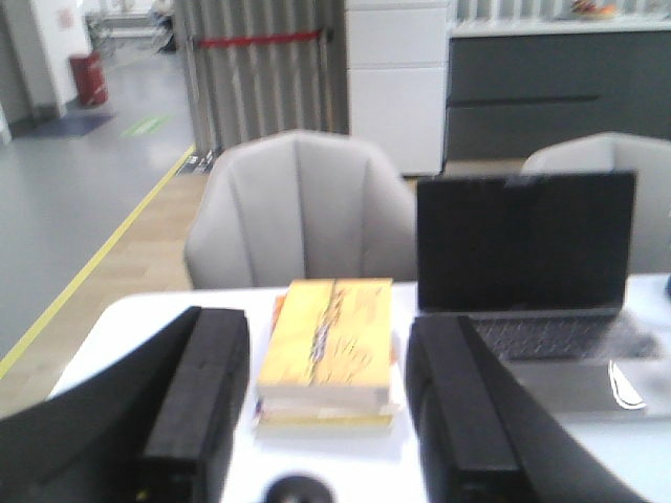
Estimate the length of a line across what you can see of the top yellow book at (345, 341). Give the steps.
True size ≈ 14.6 cm
Opposite edges: (271, 340), (390, 343)
Size in the image = √((390 − 271)² + (343 − 340)²) = 119 px
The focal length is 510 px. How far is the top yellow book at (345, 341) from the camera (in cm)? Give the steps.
Distance from the camera = focal length × true size ÷ size in the image = 510 × 14.6 ÷ 119 = 62.6 cm
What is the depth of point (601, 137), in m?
1.041
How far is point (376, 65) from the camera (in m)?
3.203
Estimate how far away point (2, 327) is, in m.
2.148
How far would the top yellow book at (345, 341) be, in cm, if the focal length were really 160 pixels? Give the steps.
Distance from the camera = focal length × true size ÷ size in the image = 160 × 14.6 ÷ 119 = 19.6 cm
